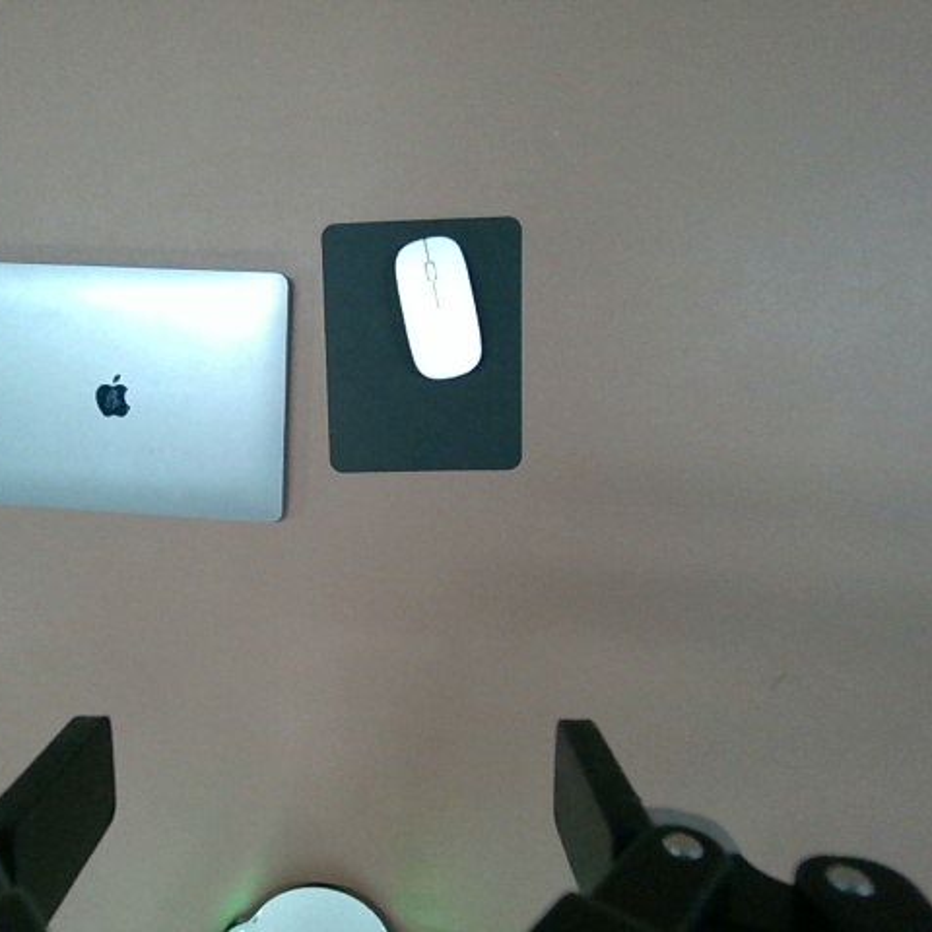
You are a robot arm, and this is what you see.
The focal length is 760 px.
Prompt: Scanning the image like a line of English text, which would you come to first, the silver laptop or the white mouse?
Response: the silver laptop

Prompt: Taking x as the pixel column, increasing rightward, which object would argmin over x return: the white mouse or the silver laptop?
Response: the silver laptop

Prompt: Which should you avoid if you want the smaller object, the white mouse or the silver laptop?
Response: the silver laptop

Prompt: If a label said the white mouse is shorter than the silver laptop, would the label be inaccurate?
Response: no

